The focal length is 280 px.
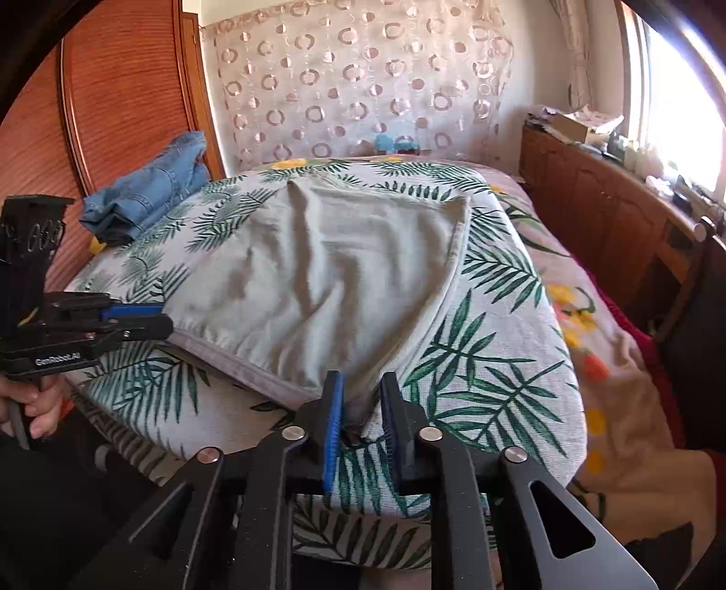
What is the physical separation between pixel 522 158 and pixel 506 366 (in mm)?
2240

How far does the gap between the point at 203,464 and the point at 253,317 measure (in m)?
0.111

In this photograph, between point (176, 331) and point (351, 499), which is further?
point (176, 331)

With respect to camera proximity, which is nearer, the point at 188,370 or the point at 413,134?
the point at 188,370

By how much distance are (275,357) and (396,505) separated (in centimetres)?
9.3

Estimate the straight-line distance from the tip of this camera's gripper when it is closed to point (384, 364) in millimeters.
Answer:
16

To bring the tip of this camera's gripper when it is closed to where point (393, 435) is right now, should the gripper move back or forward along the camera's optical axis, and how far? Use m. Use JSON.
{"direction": "back", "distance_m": 0.047}

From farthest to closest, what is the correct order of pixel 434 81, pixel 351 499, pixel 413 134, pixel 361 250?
pixel 413 134 > pixel 434 81 > pixel 361 250 > pixel 351 499

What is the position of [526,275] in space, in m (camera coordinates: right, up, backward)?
(0.114, 0.026, -0.172)

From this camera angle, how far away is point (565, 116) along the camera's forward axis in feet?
3.456

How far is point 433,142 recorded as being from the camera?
1.751 metres

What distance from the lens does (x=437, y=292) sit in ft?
0.542

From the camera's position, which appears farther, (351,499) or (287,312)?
(287,312)

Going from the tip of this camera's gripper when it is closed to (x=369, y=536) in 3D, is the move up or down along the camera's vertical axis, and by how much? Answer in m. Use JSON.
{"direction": "down", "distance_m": 0.088}

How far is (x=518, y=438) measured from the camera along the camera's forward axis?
0.345 ft

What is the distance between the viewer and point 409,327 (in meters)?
0.151

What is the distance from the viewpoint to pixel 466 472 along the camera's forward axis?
6.1 cm

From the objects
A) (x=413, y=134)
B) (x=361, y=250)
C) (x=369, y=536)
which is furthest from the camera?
(x=413, y=134)

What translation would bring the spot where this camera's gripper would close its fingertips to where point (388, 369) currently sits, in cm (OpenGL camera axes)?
(1.2, 1.1, 0.0)

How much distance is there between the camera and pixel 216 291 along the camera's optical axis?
18.2 cm

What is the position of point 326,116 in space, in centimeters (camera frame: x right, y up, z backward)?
(-25.6, 143.7, -171.7)

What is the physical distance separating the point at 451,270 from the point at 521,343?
6.7cm

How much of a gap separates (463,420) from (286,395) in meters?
0.082

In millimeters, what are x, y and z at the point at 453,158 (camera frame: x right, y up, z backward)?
(681, 1136, -1797)

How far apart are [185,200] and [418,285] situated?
1.418ft

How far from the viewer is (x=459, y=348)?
141 millimetres

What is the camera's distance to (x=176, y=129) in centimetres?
89.7
